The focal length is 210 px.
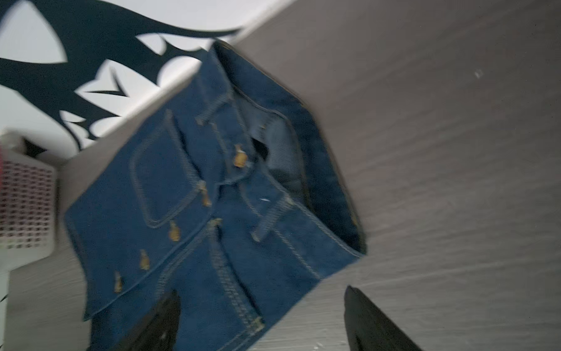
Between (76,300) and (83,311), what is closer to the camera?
(83,311)

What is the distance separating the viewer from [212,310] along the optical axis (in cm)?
23.9

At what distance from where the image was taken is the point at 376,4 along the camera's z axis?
0.778 ft

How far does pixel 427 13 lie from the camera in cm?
21.8

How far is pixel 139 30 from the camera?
0.285 m

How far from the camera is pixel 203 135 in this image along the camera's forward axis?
28.3 centimetres

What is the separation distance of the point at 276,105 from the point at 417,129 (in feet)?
0.478

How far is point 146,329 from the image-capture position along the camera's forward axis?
0.066m

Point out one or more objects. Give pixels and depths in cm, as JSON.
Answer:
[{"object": "denim skirt", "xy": [204, 216], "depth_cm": 27.0}]

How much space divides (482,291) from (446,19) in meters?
0.221

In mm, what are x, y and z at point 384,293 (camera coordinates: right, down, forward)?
(91, 98, 192)

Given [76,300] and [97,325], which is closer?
[97,325]

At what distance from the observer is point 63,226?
16.60 inches

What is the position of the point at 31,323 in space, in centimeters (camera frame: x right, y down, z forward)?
(-56.0, 31.2, 41.8)

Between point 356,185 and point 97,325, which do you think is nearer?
point 356,185

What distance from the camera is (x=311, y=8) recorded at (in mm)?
268

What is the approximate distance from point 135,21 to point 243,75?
164 millimetres

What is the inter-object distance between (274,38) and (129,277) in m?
0.404
